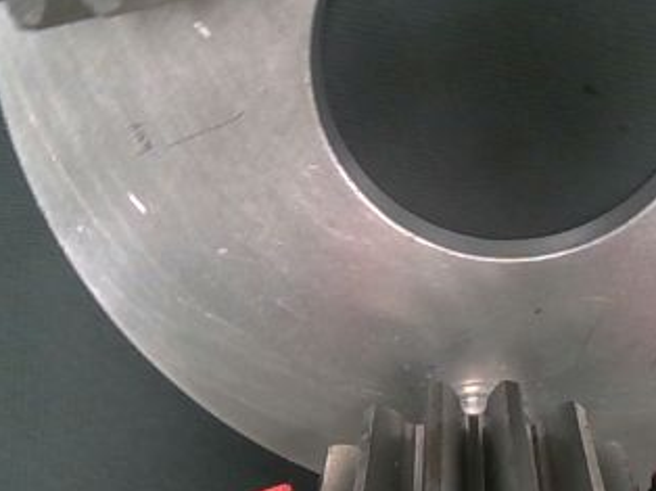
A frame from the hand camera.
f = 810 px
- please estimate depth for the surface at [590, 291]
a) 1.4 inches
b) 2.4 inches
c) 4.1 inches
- c)
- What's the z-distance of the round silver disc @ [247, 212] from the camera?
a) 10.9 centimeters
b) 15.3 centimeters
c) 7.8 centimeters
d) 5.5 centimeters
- a)
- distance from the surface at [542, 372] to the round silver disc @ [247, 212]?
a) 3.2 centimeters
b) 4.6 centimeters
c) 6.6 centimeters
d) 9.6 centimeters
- b)
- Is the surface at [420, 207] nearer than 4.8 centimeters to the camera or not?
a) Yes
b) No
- b)
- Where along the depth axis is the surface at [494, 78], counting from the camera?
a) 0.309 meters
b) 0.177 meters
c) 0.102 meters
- c)
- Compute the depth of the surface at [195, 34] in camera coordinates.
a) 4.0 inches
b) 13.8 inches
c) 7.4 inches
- a)
